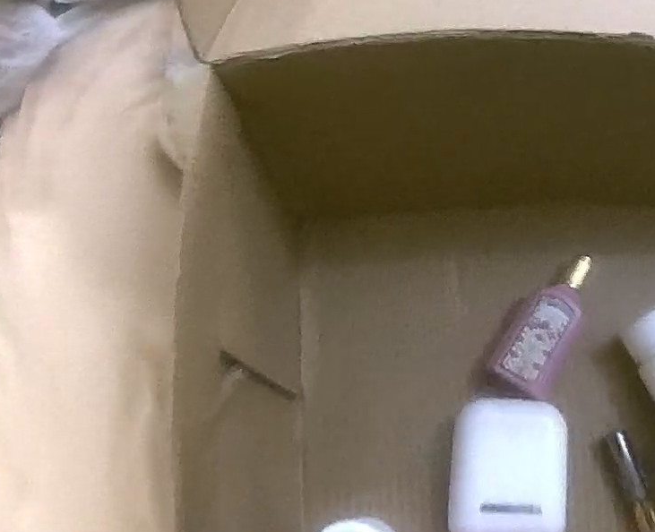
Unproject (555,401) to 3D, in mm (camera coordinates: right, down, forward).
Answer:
(87, 51, 194)

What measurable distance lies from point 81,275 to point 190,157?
0.17 m

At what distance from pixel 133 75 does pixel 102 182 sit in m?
0.09

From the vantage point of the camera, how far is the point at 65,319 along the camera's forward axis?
272 millimetres

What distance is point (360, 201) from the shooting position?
0.753 feet

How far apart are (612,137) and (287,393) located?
0.15 m

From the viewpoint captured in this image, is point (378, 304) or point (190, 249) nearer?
point (190, 249)

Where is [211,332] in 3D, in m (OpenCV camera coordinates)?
(-0.031, 0.016, 0.143)

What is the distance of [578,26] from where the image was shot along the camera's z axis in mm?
135

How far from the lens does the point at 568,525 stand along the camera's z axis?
0.17 m

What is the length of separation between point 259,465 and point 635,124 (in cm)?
16.9

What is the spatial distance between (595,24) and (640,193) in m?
0.10

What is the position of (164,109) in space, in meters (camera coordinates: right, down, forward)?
(-0.090, -0.087, 0.286)

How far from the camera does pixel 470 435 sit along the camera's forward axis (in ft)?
0.59

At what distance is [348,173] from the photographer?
209 mm

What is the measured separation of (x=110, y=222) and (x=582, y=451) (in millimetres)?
261

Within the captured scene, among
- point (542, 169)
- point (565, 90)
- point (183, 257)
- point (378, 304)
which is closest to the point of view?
point (183, 257)

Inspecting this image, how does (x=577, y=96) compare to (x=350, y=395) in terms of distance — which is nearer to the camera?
(x=577, y=96)

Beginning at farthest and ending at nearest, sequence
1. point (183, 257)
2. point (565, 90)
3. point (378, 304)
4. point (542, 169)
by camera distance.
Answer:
point (378, 304) > point (542, 169) > point (565, 90) > point (183, 257)

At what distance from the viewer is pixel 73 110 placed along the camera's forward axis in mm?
355

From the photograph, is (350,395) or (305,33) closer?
(305,33)

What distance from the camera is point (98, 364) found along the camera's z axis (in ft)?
0.83

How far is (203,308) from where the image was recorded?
14.0 cm
